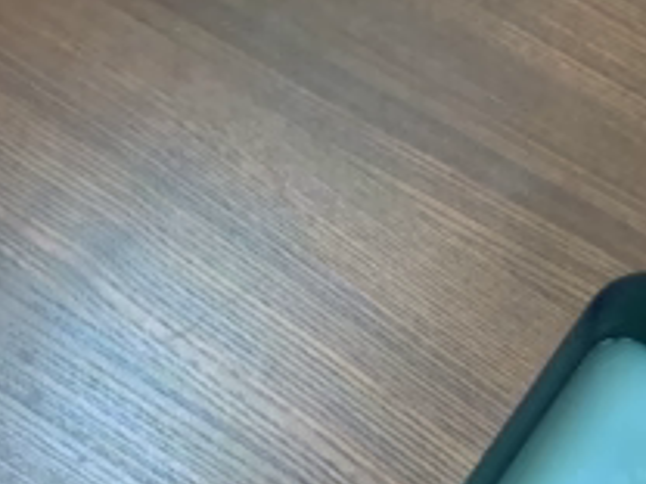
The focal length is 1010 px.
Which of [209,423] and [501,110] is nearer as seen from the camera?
[209,423]

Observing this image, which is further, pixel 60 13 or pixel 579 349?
pixel 60 13

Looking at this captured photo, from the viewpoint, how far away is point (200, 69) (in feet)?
1.287

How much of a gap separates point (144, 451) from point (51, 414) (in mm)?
32

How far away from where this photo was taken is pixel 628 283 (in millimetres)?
312

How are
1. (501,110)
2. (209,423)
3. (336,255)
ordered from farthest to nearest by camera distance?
(501,110)
(336,255)
(209,423)

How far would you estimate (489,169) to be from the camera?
375 mm

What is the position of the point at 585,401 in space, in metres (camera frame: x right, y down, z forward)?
(0.088, 0.054, 0.329)

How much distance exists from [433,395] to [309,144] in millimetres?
106

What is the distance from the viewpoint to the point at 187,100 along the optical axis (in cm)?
38.6

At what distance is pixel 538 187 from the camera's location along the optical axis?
37.1 cm

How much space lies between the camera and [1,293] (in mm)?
350

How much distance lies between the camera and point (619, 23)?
406 mm

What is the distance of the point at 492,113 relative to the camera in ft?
1.265

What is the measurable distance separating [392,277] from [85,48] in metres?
0.146

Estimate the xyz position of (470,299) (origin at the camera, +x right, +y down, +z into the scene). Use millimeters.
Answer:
(52, 20, 351)

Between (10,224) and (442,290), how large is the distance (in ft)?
0.486

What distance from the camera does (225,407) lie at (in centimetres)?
33.2

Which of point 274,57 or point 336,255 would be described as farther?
point 274,57

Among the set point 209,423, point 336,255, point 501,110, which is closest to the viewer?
point 209,423

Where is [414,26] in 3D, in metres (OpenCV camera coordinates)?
(0.038, -0.086, 0.404)

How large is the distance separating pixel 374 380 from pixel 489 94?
0.125 metres

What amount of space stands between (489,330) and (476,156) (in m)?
0.070
